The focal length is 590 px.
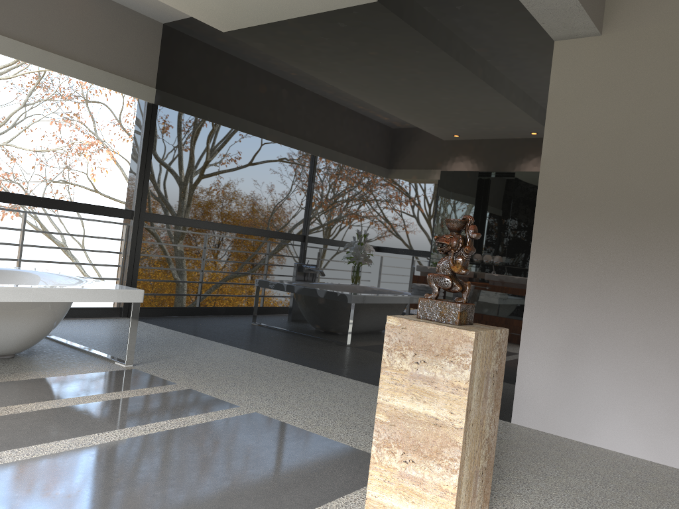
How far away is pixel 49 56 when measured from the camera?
508 centimetres

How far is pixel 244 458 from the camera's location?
2.44 m

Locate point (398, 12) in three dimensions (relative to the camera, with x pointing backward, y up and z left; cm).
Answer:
(-424, 170, -43)

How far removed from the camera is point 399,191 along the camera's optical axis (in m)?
4.12

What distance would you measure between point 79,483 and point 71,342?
249cm

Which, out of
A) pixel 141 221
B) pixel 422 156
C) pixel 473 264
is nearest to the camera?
pixel 473 264

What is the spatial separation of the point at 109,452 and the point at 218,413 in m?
0.75

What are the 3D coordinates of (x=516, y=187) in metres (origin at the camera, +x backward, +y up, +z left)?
(-3.62, 0.37, -1.09)

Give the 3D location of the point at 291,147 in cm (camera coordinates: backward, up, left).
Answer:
(-477, 82, 39)

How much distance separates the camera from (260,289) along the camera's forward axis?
4851 mm

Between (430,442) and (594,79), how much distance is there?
2.49m

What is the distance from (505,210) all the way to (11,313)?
9.90ft

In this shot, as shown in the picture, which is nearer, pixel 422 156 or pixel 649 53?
pixel 649 53

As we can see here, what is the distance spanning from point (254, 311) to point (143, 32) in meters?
3.05

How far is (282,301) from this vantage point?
470cm

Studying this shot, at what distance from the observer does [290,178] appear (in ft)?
15.6

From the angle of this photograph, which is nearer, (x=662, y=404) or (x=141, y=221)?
(x=662, y=404)

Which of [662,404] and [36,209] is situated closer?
[662,404]

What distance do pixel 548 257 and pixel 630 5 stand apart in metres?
1.48

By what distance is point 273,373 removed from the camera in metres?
4.13

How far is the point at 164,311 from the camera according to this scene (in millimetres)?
5587

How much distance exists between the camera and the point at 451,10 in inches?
157

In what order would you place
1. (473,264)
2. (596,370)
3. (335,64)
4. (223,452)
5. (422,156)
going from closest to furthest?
(223,452)
(596,370)
(473,264)
(422,156)
(335,64)
